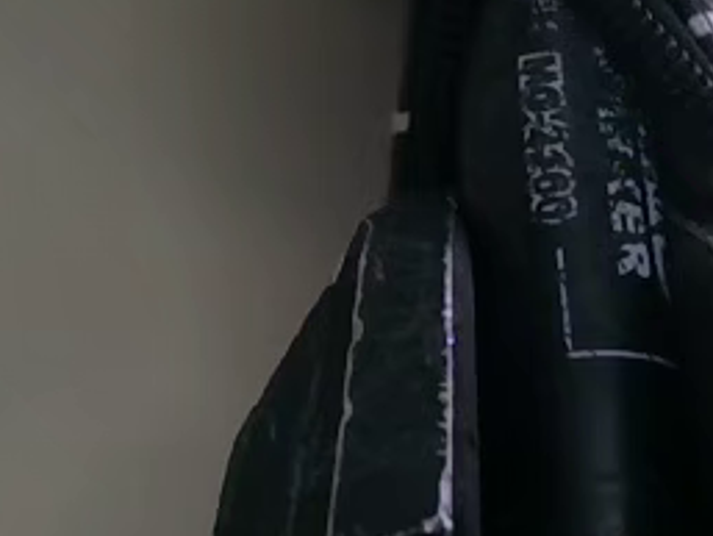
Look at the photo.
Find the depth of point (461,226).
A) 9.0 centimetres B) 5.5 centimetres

A

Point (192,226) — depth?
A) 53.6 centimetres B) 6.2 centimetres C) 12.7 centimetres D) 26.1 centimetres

C

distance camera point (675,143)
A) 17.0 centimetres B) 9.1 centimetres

B

